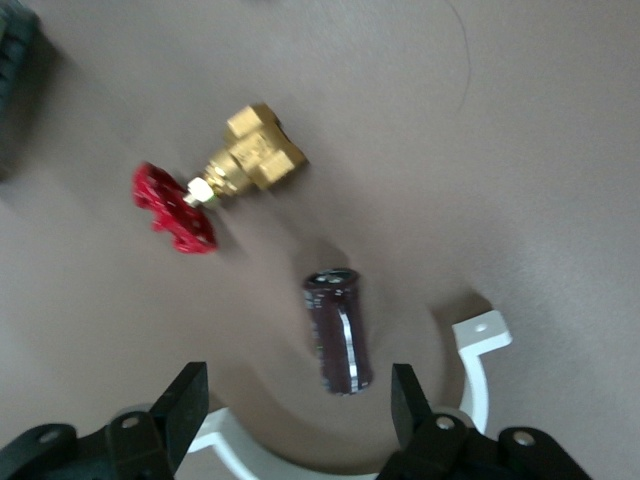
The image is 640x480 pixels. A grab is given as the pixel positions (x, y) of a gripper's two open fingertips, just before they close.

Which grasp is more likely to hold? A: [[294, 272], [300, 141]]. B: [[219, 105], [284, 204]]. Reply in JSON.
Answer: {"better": "B", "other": "slips"}

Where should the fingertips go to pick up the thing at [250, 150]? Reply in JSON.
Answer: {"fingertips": [[144, 138], [312, 187]]}

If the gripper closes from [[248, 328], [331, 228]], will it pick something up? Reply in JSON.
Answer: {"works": false, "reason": "slips"}

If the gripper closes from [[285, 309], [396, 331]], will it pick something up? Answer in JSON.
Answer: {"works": true}

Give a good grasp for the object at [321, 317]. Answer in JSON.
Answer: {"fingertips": [[300, 329], [384, 317]]}

